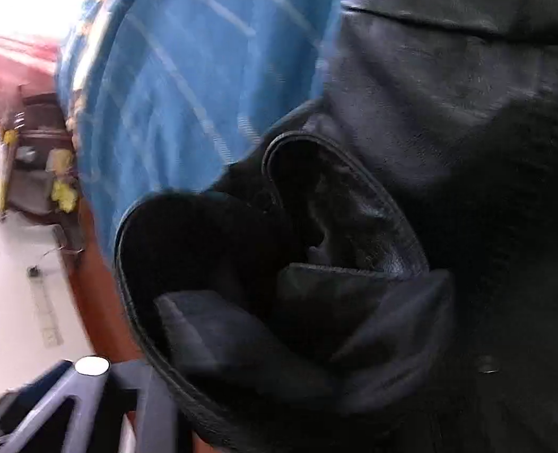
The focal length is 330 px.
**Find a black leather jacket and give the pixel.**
(528, 111)

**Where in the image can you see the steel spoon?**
not in frame

